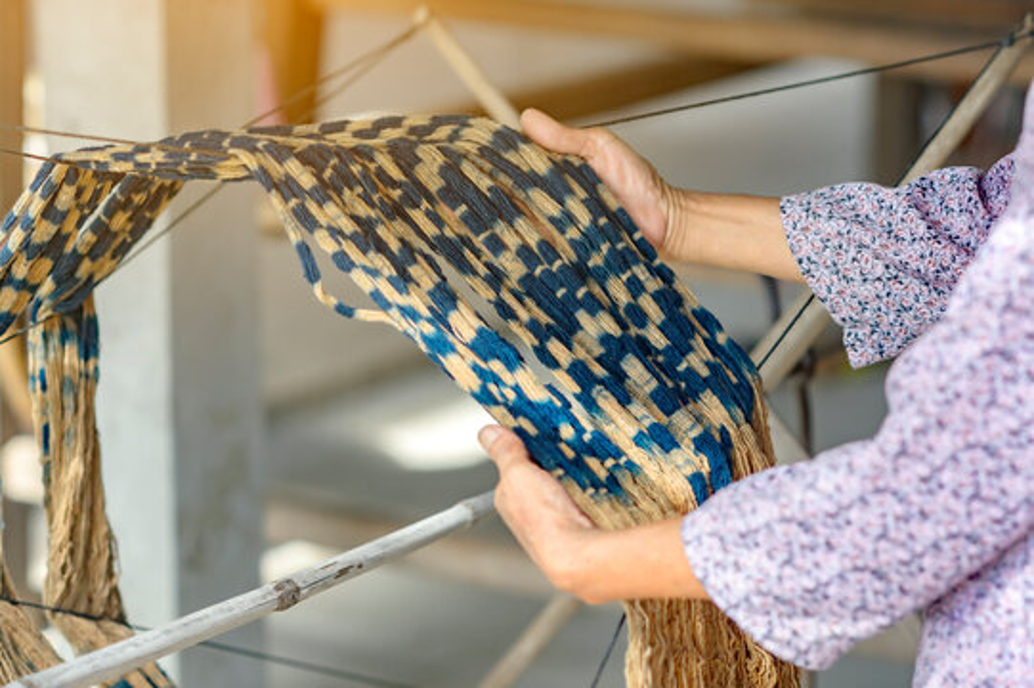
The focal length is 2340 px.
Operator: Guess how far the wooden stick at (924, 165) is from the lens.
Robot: 187 centimetres
